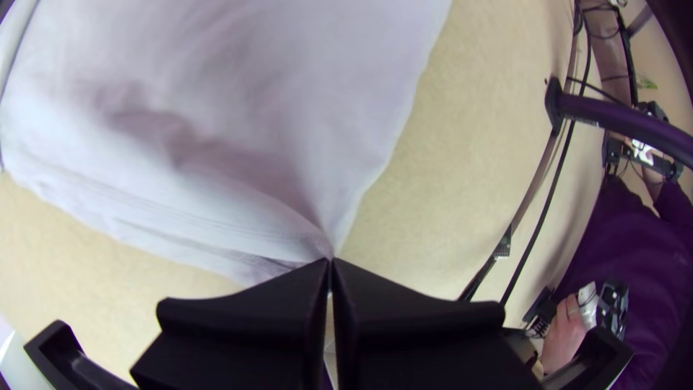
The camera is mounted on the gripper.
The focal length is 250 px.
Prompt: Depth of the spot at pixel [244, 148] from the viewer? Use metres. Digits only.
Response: 0.111

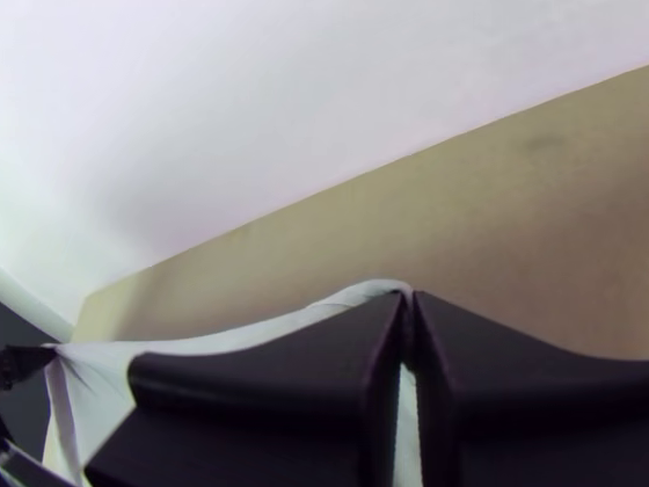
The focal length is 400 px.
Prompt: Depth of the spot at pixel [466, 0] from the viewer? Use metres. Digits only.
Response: 0.208

